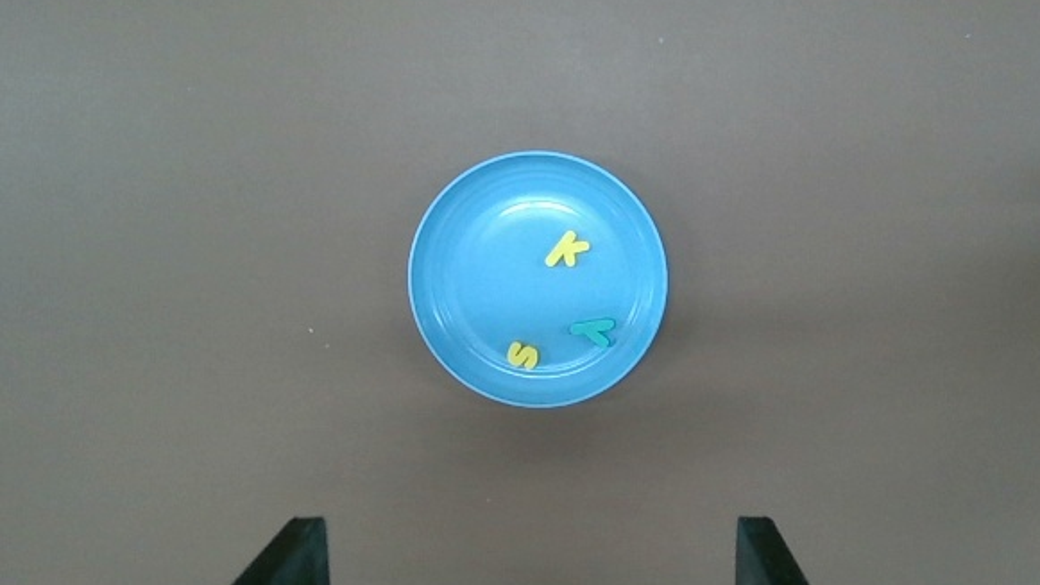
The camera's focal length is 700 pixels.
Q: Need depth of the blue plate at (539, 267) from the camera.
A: 54 cm.
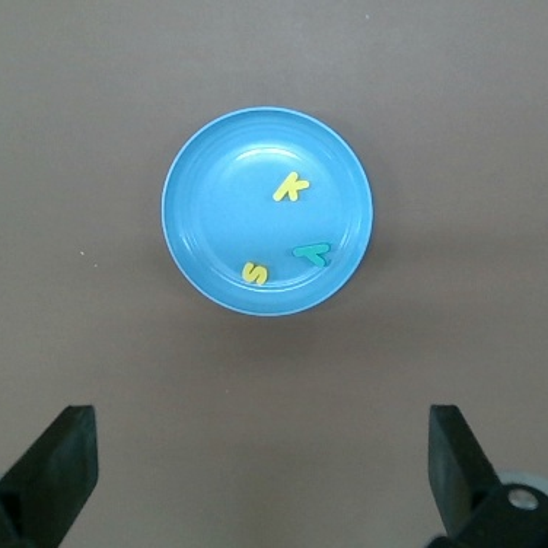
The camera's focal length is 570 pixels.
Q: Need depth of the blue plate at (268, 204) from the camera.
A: 54 cm.
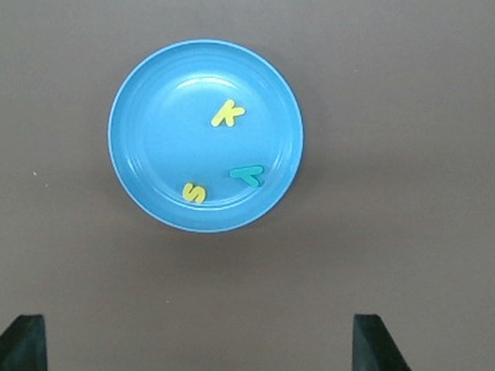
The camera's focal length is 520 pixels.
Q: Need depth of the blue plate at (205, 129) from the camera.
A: 54 cm.
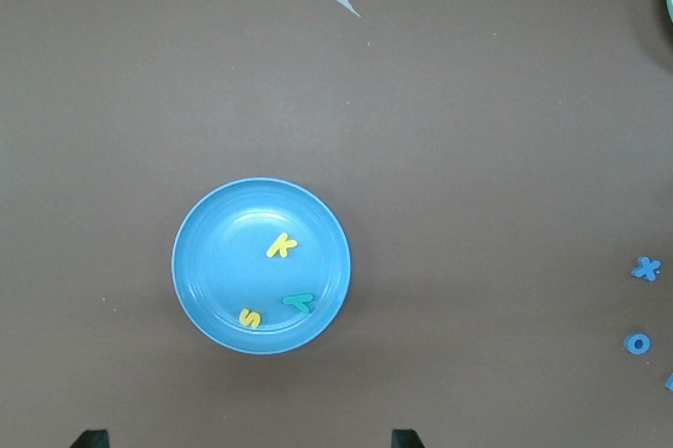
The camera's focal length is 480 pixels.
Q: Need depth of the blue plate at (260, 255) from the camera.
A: 54 cm.
